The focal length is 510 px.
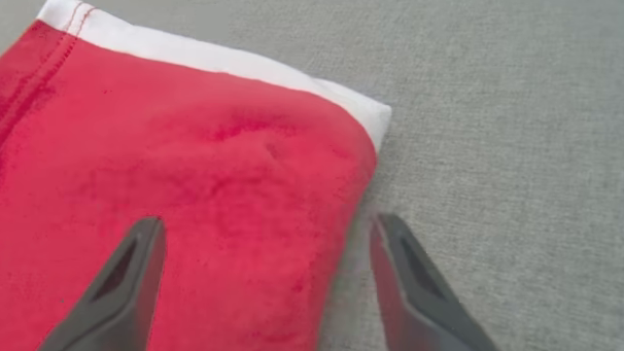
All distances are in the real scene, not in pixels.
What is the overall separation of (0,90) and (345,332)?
0.473 ft

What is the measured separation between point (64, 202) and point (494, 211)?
0.132 meters

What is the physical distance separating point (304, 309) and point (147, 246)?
5.2cm

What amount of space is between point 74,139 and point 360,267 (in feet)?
0.330

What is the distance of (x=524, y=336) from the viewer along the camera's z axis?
13.9 cm

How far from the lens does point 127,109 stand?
162 millimetres

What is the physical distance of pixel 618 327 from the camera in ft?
0.443

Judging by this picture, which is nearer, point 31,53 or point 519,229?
point 519,229

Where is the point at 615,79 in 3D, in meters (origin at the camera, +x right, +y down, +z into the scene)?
(0.104, -0.033, 0.183)

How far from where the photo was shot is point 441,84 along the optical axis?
0.667 feet

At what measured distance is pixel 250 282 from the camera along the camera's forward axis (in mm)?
130

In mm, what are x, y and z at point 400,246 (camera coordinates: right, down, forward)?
(16, 13, 97)

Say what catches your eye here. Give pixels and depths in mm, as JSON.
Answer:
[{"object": "cloth", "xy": [117, 186], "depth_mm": 148}]

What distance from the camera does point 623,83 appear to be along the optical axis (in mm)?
181

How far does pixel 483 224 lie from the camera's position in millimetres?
161

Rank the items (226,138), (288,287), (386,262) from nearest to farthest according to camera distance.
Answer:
(386,262) → (288,287) → (226,138)

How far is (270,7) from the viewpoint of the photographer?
0.282 metres

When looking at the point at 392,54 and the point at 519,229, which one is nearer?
the point at 519,229
